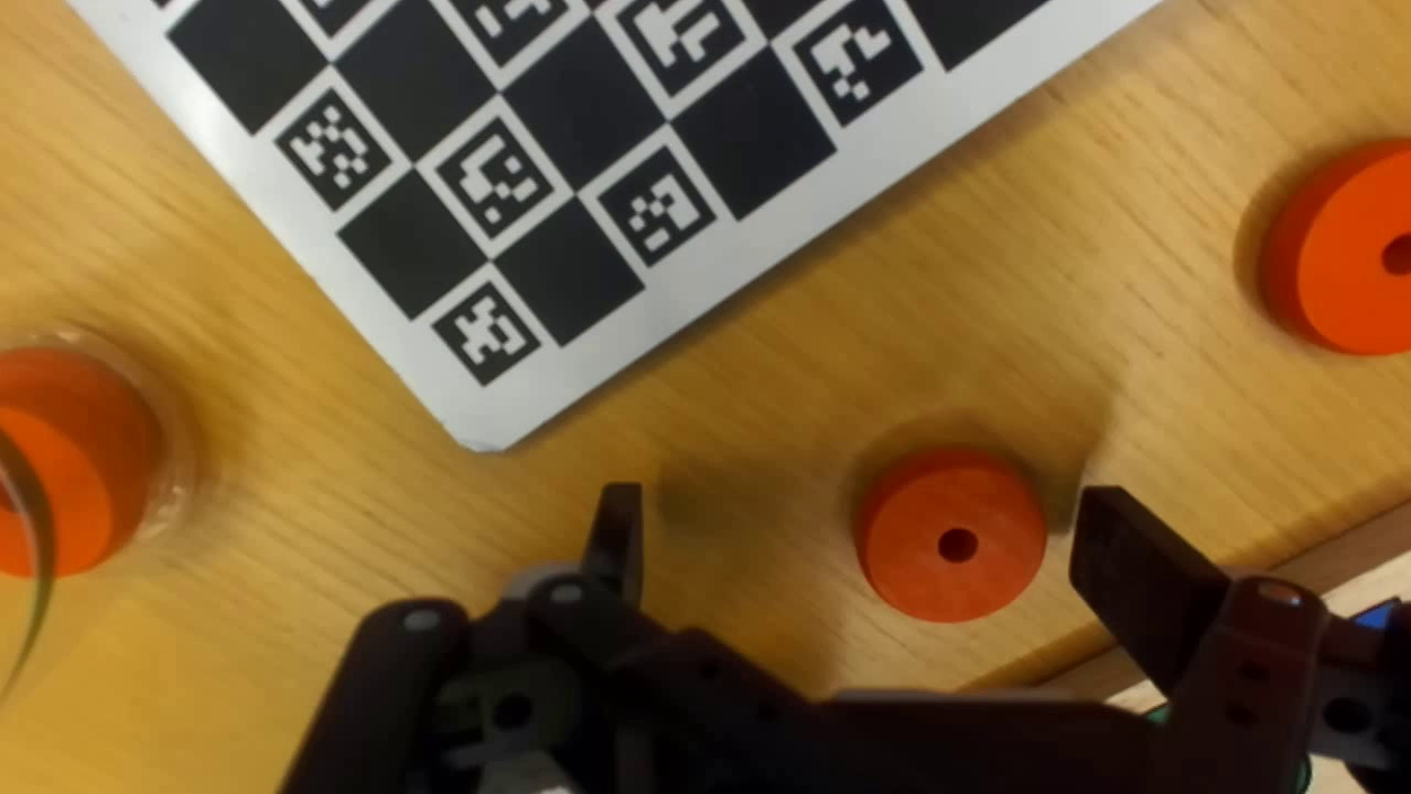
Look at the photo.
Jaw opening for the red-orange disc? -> 3.8 cm
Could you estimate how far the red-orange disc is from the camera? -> 16.3 cm
